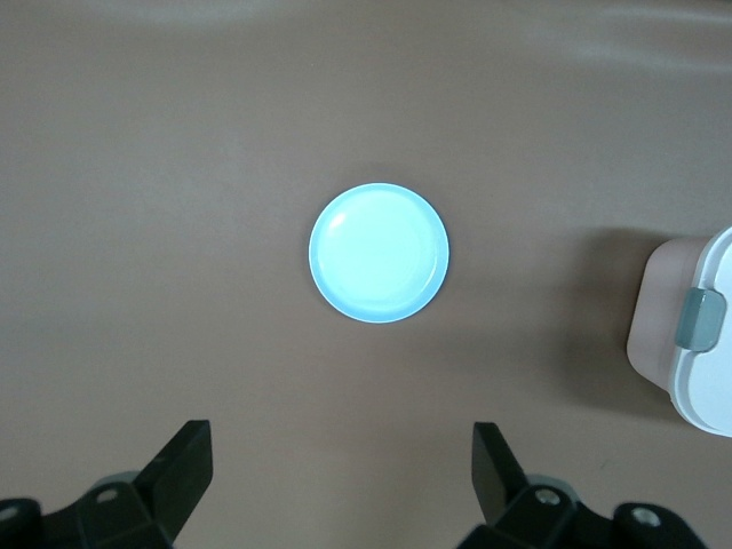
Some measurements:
(1) Estimate the distance that separates the box located at (x=698, y=332) and the point at (x=56, y=160). Answer in inches. Reply in plain English.
Solution: The box located at (x=698, y=332) and the point at (x=56, y=160) sit about 31.8 inches from each other.
(2) Calculate the distance from the point at (x=406, y=476) to the point at (x=232, y=287). Answer in inches. Reply in plain English.
Solution: The direct distance between the point at (x=406, y=476) and the point at (x=232, y=287) works out to 14.5 inches.
(3) Would you say the box located at (x=698, y=332) or the point at (x=406, y=476) is farther from the camera? Reply in plain English.
Solution: Between the box located at (x=698, y=332) and the point at (x=406, y=476), the greater distance from the camera belongs to the point at (x=406, y=476).
